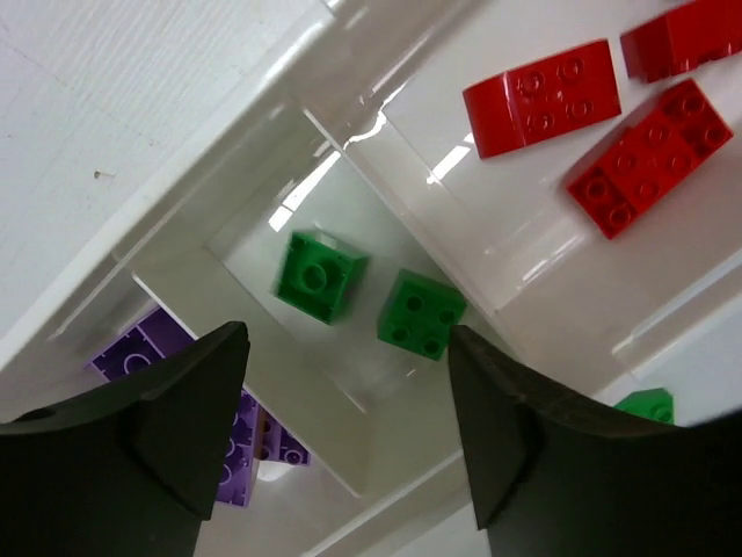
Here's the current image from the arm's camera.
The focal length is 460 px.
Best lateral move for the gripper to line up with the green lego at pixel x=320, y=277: left.
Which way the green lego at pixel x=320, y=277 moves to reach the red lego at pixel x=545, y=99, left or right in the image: right.
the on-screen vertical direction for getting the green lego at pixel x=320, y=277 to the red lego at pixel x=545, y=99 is up
